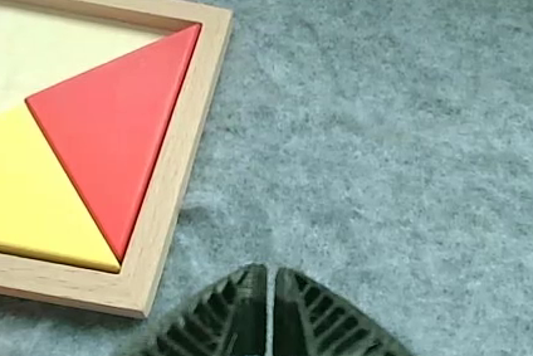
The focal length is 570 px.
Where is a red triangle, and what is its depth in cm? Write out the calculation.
Pixel: (104, 117)
Opposite edges: (28, 98), (161, 143)
Apparent size = √((161 − 28)² + (143 − 98)²) = 140 px
True size ≈ 4.8 cm
Distance = focal length × true size / apparent size = 570 × 4.8 / 140 = 19.5 cm
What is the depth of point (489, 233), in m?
0.193
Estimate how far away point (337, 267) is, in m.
0.182
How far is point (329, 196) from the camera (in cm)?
19.4
